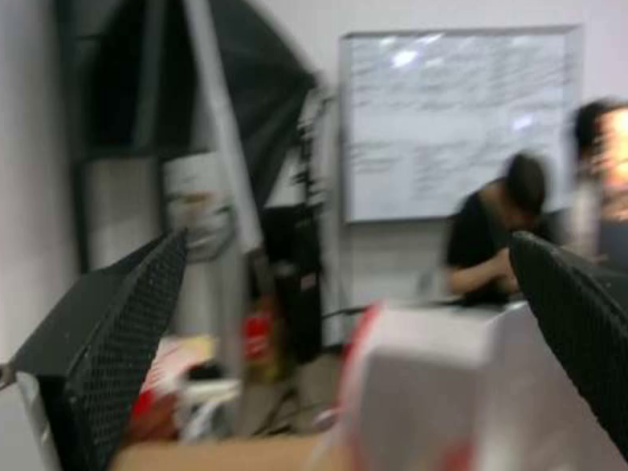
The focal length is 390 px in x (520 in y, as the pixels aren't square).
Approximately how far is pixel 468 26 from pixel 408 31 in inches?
16.09

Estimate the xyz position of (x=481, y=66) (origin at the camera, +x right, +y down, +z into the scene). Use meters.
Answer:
(1.079, -0.817, 2.483)

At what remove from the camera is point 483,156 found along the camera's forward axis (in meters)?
2.542

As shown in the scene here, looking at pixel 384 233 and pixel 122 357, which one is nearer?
pixel 122 357

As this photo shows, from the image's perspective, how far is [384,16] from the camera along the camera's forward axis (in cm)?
247.5

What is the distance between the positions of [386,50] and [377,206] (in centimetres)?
74.3

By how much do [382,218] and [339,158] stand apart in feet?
1.343

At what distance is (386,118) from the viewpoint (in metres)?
2.468

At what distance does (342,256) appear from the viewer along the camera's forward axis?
8.812ft

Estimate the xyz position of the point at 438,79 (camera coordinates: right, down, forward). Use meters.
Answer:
(0.799, -0.749, 2.470)

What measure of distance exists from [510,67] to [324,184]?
4.396ft

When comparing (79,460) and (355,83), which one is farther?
(355,83)

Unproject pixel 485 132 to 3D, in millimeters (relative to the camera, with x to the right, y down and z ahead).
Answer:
(1119, -504, 2525)

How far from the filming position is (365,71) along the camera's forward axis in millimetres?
2435

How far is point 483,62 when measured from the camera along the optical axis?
2.482m

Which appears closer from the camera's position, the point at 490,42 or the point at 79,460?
the point at 79,460

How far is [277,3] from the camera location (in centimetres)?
244.5

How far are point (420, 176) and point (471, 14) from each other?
85.5 centimetres

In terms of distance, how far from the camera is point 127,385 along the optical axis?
0.282 ft

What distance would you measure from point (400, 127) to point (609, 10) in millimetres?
1514

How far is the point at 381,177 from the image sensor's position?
8.234 ft
